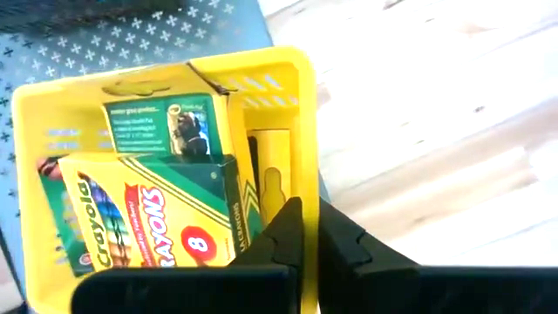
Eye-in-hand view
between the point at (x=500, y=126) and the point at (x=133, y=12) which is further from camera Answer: point at (x=500, y=126)
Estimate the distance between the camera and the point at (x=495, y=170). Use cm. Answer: 33.0
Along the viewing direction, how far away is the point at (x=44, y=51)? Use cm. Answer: 19.6
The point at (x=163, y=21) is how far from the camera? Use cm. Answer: 19.3
